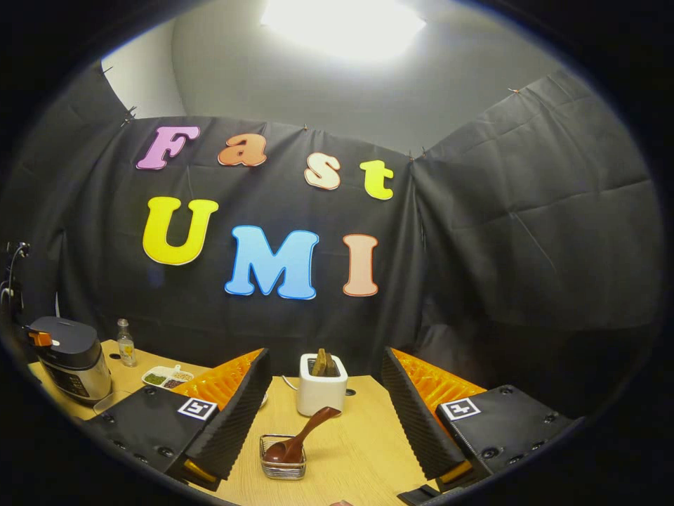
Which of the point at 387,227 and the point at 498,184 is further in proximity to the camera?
the point at 387,227

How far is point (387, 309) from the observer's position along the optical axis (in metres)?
0.96

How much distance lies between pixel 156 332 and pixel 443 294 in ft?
4.08

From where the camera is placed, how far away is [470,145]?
808mm

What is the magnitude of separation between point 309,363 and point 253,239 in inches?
22.12

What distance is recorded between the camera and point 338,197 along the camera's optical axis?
3.328ft

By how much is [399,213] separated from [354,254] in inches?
14.86

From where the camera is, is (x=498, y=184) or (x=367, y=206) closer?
(x=498, y=184)

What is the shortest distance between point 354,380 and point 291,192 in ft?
3.06

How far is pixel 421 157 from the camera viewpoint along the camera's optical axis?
1.21 meters

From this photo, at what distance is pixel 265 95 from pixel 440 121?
65.38 inches

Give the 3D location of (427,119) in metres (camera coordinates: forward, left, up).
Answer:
(1.676, -0.893, 1.465)

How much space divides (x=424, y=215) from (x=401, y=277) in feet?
1.30

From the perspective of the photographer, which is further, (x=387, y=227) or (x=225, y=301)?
(x=387, y=227)

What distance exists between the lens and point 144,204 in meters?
0.68

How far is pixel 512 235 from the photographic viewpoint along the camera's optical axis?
0.59m

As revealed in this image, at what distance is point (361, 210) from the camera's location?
40.97 inches

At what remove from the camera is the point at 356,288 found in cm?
94.1

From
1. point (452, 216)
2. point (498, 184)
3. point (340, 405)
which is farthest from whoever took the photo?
point (452, 216)

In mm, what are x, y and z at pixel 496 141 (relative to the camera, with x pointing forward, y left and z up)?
(652, -679, 539)

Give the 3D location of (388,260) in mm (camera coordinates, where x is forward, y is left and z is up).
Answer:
(1028, -241, -38)

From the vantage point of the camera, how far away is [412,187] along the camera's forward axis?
1197 mm

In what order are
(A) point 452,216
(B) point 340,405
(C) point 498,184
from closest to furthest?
(B) point 340,405 → (C) point 498,184 → (A) point 452,216
